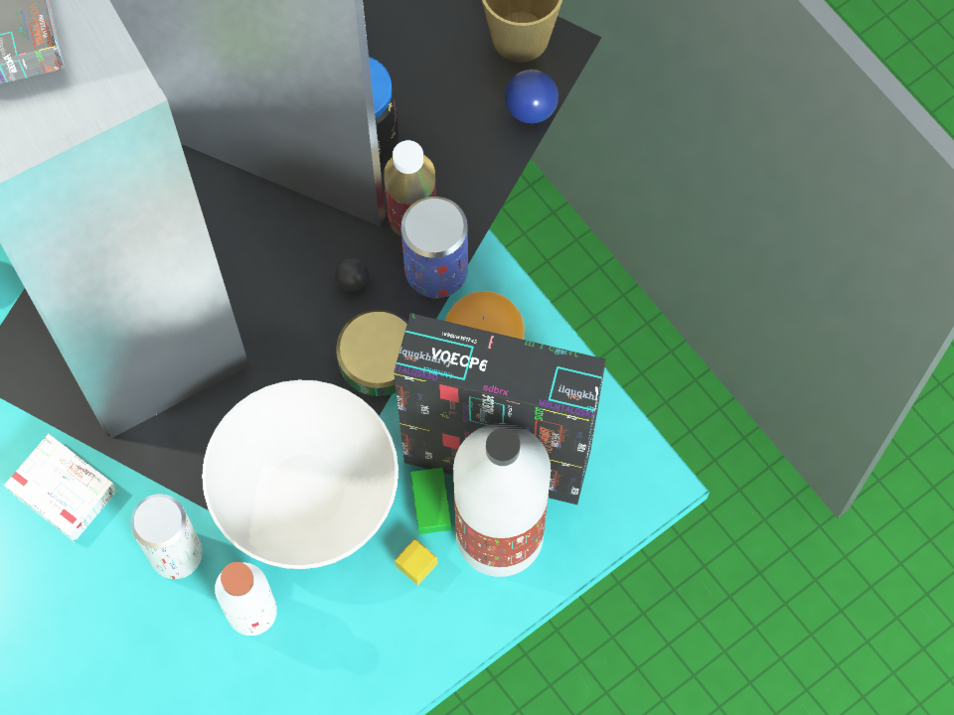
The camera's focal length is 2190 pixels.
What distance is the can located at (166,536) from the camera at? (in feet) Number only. 6.7
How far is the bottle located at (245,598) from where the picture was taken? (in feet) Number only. 6.7
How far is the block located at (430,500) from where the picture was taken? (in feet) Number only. 7.2
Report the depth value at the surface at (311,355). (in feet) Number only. 7.4
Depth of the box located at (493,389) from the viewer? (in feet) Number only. 6.4
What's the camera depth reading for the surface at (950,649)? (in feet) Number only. 9.9
